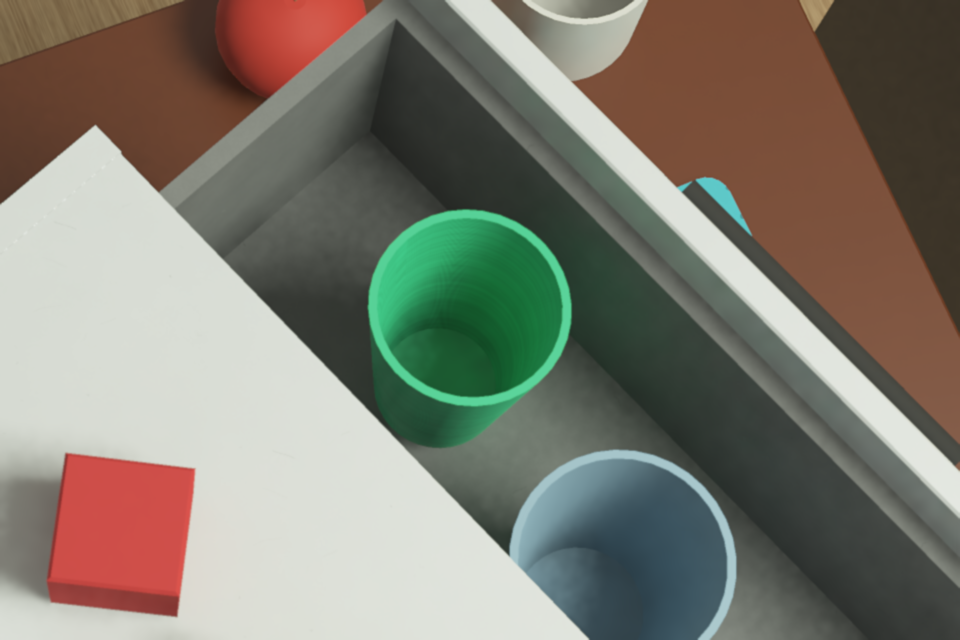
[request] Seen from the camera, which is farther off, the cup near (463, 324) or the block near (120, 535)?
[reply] The cup.
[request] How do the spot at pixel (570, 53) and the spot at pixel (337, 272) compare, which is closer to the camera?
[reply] The spot at pixel (337, 272).
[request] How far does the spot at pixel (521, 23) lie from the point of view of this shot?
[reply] 143.1cm.
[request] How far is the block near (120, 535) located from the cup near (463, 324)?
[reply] 26.1cm.
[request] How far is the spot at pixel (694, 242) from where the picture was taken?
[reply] 94.0cm.
